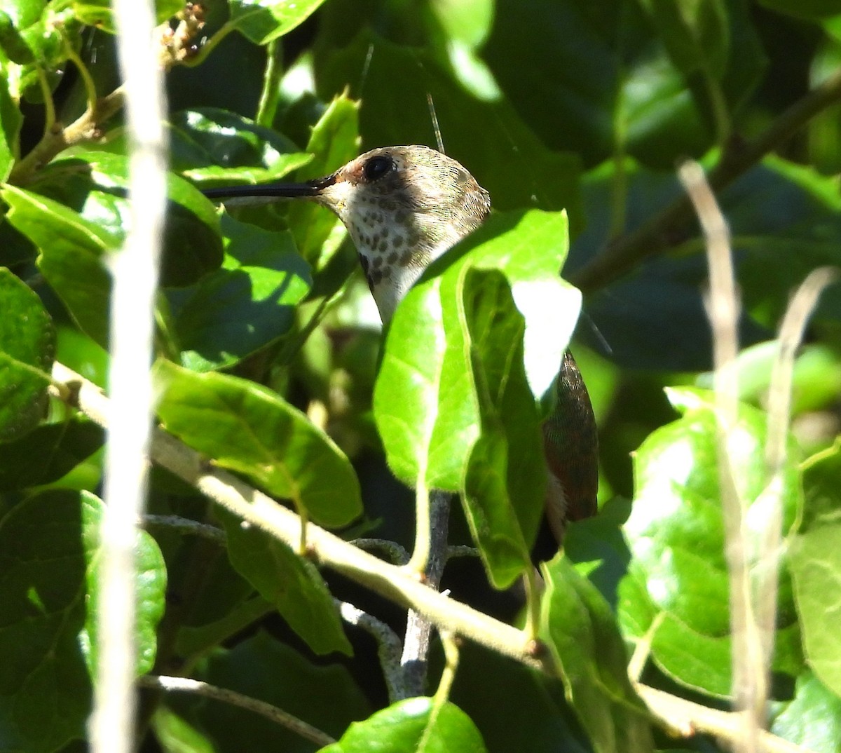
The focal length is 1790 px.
1. Which one is deeper in the image, the green leaf at (502, 432) or the bare stem at (433, 581)?
The bare stem.
2. How far back from the lens is the thin twig at (315, 537)?
8.6 inches.
3. Along its longest axis, how long is the green leaf at (502, 432)?
1.5 inches.
